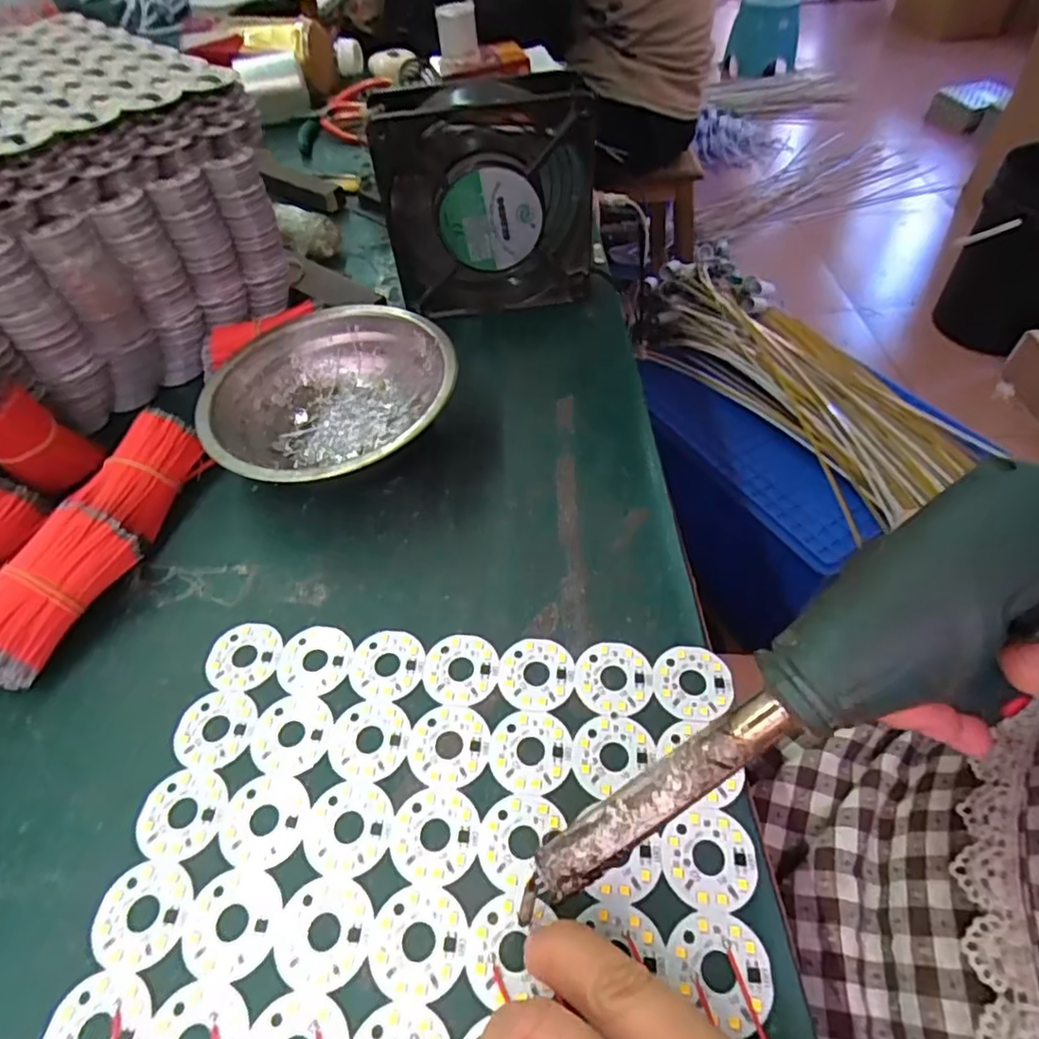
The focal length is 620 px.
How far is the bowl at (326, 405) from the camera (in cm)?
32.5
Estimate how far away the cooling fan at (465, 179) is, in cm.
37.5
